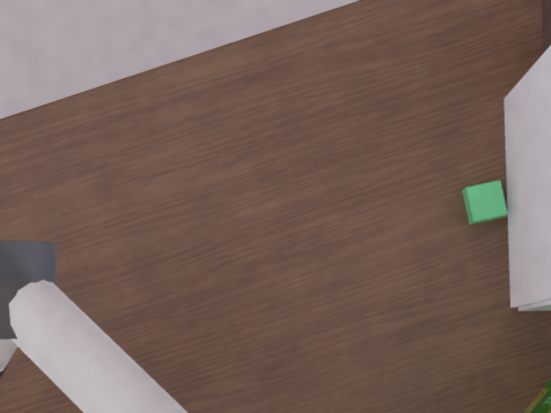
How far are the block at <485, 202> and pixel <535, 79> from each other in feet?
about 0.7 ft
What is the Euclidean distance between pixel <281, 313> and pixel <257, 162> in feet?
about 0.5 ft
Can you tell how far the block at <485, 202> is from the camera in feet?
about 5.7 ft
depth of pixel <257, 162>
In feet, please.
about 5.8 ft
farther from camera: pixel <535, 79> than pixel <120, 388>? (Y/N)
Y
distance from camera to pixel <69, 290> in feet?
about 5.8 ft
